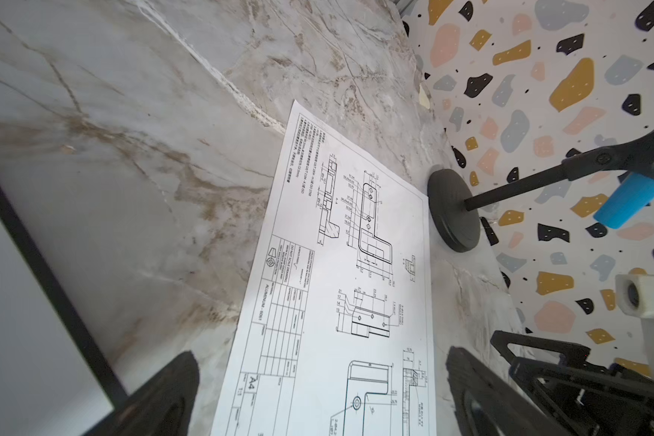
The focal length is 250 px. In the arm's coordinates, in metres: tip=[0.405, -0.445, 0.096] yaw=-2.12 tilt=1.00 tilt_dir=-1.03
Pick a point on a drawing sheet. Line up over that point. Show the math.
Drawing sheet: pixel (329, 371)
Where the gripper would land: (244, 352)
Gap right in the image ≈ 0.066 m
Gap up in the image ≈ -0.015 m
Image right, in the arm's axes = (cos(yaw), sin(yaw)) = (cos(-2.12), sin(-2.12)) = (-0.522, -0.853)
Image up, in the arm's axes = (-sin(yaw), cos(yaw)) = (0.853, -0.522)
Move = gap right × image right + gap up × image up = 0.066 × (-0.522, -0.853) + (-0.015) × (0.853, -0.522) = (-0.047, -0.048) m
Goal = tip + move = (0.405, -0.445) + (-0.047, -0.048) = (0.358, -0.493) m
Length of the move = √((-0.047)² + (-0.048)²) = 0.067 m
Lined up before the move (within 0.02 m)? 0.067 ≥ 0.02, so no
